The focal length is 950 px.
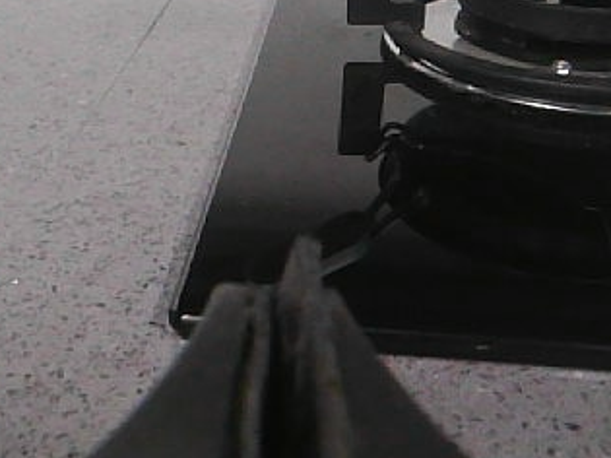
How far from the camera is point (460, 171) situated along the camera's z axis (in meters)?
0.33

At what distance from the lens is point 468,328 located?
0.834 ft

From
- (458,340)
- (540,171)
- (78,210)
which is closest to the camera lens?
(458,340)

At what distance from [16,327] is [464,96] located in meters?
0.21

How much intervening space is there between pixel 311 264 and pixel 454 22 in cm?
35.5

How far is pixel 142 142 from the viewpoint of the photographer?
1.170 ft

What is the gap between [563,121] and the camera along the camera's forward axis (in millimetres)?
373

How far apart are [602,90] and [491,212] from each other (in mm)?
101

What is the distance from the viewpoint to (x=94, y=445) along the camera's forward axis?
8.56 inches

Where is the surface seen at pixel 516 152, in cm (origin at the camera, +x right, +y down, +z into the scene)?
(7.8, -2.8, 34.9)

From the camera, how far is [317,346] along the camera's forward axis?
9.5 centimetres

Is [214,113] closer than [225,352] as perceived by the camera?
No

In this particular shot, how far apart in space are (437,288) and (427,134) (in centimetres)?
10.6

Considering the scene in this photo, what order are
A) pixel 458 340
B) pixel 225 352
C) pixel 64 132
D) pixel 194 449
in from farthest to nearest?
pixel 64 132, pixel 458 340, pixel 225 352, pixel 194 449

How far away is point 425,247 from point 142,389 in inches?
3.91

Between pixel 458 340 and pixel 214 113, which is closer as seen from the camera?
pixel 458 340

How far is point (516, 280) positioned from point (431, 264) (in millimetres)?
24

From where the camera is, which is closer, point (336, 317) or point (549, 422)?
point (336, 317)

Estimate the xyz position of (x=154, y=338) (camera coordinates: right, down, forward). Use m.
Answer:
(-0.040, 0.028, 0.252)

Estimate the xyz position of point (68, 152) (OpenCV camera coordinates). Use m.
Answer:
(-0.087, -0.028, 0.348)

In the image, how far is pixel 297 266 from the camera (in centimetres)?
11.8

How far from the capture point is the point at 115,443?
7.6 cm

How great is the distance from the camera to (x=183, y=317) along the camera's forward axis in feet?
0.84
